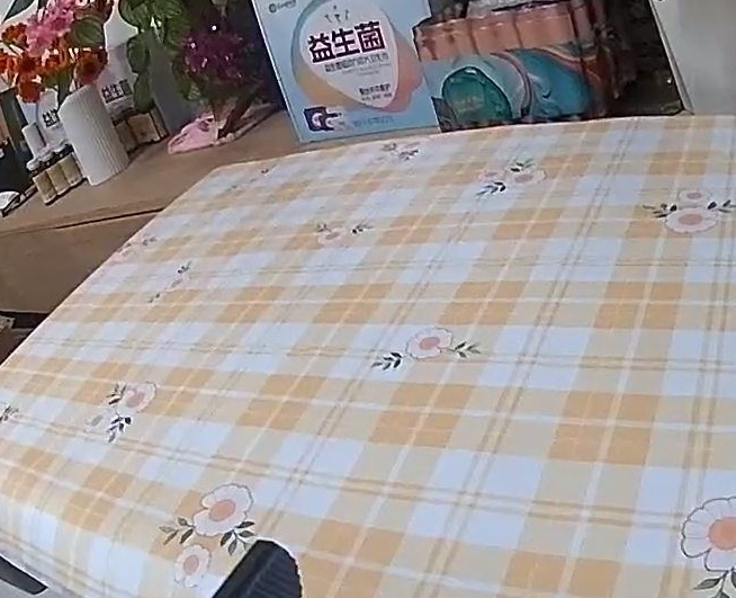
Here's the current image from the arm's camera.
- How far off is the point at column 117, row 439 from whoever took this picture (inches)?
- Roughly 19.0 inches from the viewpoint.
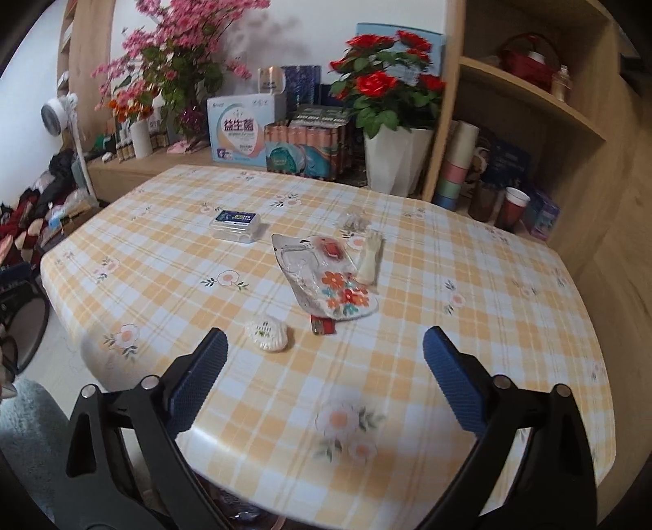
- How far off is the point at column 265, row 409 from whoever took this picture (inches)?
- Roughly 7.9 inches from the viewpoint.
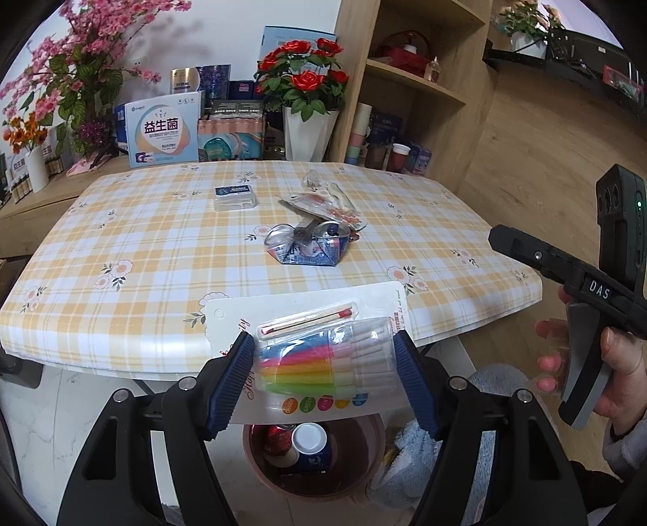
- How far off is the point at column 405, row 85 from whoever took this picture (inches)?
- Roughly 31.3 inches from the viewpoint.
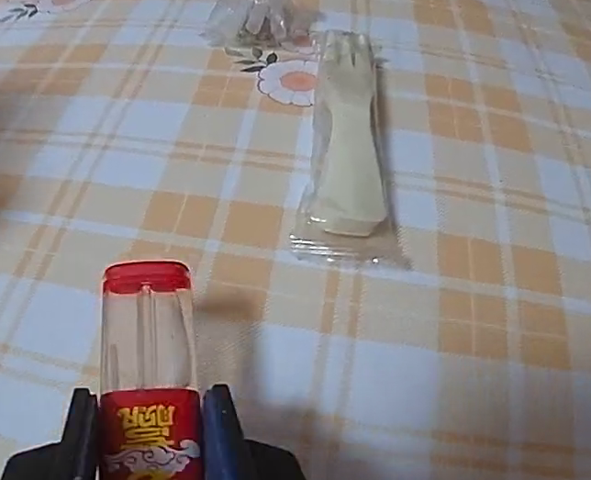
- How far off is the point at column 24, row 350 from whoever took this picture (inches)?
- Roughly 6.3 inches from the viewpoint.
